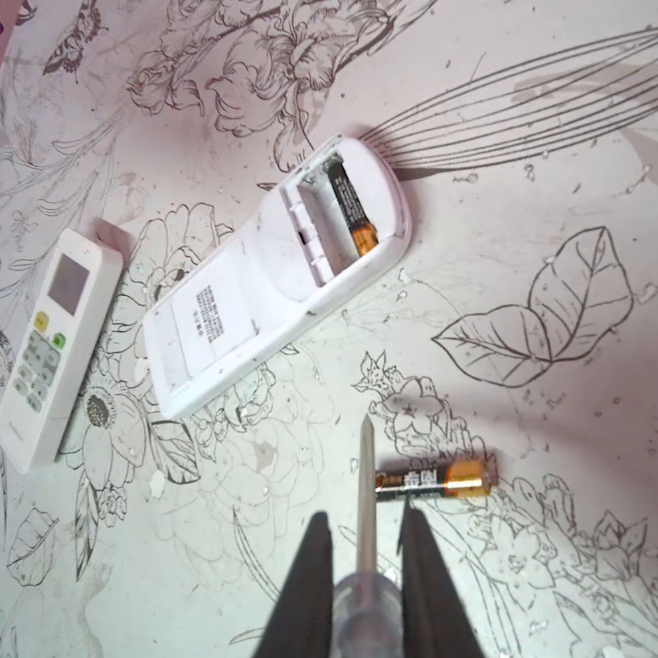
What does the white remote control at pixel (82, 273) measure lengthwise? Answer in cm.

Roughly 13.2 centimeters at its longest.

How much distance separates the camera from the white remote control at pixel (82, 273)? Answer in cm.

About 26.2 centimeters from the camera.

